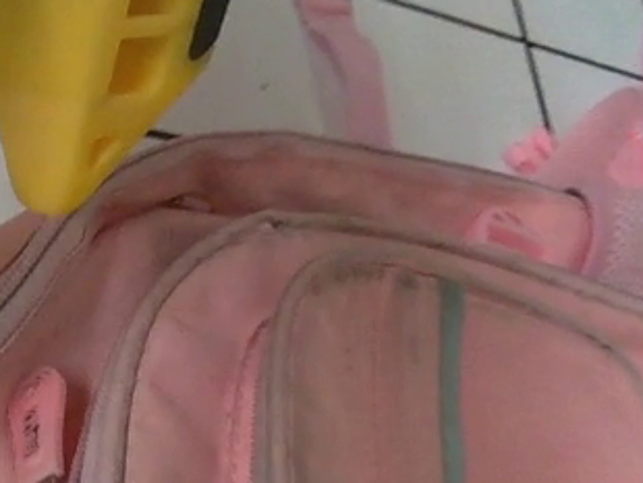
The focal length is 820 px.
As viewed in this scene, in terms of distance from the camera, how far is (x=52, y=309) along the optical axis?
0.179 metres

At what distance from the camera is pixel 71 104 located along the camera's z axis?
0.125 metres

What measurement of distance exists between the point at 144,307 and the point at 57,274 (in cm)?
2.1

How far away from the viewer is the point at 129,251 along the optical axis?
19.9 centimetres

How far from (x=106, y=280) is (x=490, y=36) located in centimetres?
26.9

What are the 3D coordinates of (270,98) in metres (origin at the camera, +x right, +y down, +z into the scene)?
(-0.020, -0.053, 0.315)

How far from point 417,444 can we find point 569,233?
4.40 inches

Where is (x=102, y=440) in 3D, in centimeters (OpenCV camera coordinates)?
(-4.4, 4.0, 15.8)

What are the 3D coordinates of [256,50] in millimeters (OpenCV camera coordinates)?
(-26, -73, 323)

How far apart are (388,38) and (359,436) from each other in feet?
0.715

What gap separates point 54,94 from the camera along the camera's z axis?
0.416 feet

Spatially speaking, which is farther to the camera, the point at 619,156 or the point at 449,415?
the point at 619,156

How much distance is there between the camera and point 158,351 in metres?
0.178

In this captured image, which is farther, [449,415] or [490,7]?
[490,7]

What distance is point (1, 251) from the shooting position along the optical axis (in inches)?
6.77

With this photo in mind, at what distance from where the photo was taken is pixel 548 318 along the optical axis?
0.242 metres

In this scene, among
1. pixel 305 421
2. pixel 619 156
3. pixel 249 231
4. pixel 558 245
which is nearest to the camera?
pixel 305 421

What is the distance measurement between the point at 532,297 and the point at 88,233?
0.125 m

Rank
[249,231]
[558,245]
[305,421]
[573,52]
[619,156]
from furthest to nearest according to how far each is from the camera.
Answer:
[573,52], [619,156], [558,245], [249,231], [305,421]

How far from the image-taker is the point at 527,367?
232mm

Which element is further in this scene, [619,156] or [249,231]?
[619,156]

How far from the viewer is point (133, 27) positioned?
123 mm

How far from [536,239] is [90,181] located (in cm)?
17.8
